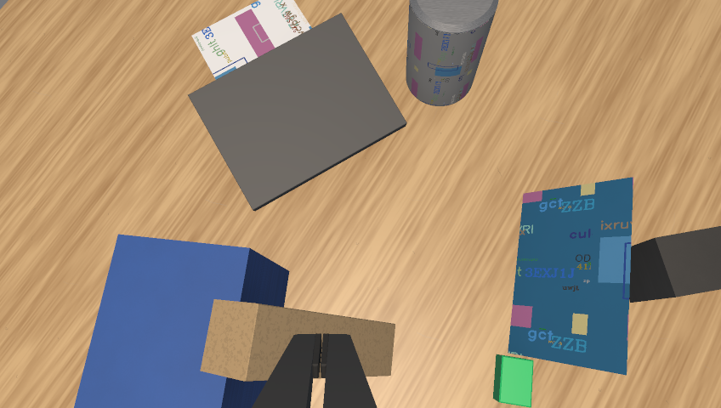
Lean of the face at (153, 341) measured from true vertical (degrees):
90 deg
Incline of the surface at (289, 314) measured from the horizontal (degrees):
61 deg
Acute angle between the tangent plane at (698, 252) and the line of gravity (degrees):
90 deg
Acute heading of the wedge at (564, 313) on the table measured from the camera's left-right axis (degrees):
80 deg
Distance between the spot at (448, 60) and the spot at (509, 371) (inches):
9.9 inches
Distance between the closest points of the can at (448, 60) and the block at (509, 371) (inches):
9.1 inches
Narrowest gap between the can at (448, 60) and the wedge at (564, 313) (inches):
4.2 inches
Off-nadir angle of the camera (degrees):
16 deg
